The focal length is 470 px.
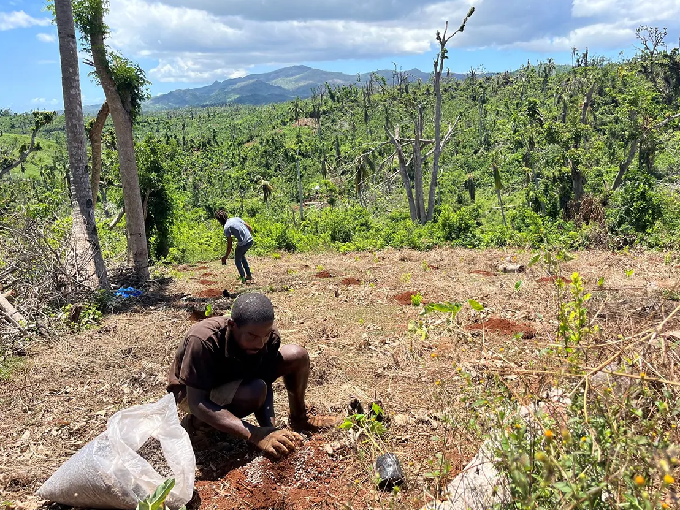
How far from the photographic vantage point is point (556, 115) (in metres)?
28.9

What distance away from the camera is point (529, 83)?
55799 millimetres

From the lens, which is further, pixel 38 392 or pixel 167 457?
pixel 38 392

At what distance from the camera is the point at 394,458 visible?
90.8 inches

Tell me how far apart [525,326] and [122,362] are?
12.4 ft

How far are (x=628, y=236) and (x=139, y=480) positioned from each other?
10.8m

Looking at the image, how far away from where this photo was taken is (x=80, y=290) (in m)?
5.89

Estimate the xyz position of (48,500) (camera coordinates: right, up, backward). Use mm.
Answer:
(-1423, -1200, -2293)

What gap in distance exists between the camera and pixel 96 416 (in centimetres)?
328

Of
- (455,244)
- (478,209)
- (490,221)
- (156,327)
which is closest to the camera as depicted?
(156,327)

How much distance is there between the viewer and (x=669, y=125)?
17.2m

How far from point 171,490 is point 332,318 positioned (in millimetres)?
3517

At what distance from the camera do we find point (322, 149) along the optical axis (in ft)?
187

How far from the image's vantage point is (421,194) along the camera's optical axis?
16934 mm

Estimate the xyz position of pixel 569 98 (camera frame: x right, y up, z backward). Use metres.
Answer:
(17.26, 11.71, -34.73)

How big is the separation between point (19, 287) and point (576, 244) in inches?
397

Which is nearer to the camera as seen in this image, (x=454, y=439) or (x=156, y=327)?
(x=454, y=439)

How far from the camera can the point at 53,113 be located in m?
15.7

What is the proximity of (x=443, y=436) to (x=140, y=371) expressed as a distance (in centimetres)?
277

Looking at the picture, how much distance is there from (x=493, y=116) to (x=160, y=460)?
53162 millimetres

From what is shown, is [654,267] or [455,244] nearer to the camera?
[654,267]

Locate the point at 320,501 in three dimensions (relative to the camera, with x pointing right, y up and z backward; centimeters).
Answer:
(-9, -118, -223)

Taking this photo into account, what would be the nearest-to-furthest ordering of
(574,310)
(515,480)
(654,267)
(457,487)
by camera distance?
(515,480) < (457,487) < (574,310) < (654,267)
